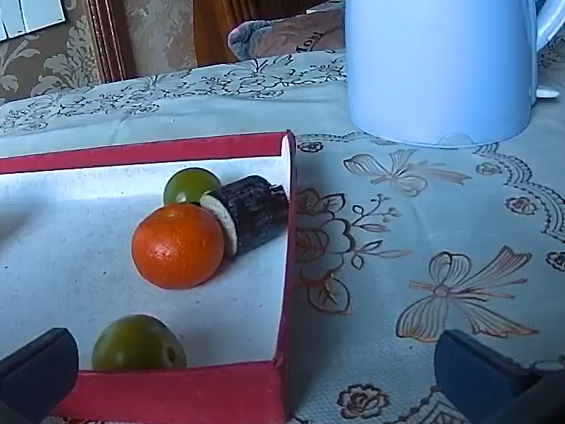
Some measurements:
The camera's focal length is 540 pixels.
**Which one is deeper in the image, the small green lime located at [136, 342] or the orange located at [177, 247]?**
The orange

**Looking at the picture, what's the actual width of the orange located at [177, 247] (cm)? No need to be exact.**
4 cm

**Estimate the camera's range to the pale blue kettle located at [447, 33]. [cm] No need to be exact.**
34 cm

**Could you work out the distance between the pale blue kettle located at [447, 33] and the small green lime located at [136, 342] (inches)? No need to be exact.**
11 in

